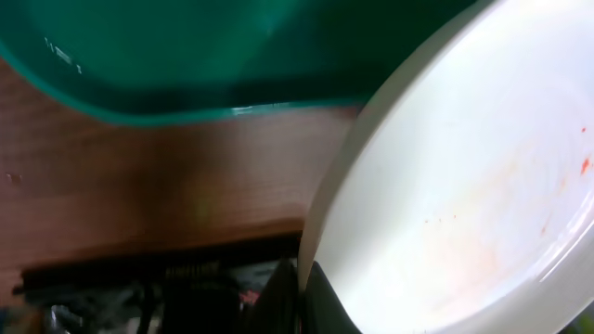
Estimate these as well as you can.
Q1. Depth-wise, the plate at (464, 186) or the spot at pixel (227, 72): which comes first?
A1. The plate at (464, 186)

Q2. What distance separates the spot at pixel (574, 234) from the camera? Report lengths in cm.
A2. 14.9 cm

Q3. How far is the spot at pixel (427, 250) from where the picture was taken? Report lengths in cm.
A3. 11.7 cm

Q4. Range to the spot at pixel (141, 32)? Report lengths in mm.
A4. 136 mm

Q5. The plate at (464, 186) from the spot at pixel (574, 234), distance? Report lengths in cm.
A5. 9.3 cm

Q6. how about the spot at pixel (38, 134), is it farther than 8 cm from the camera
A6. Yes

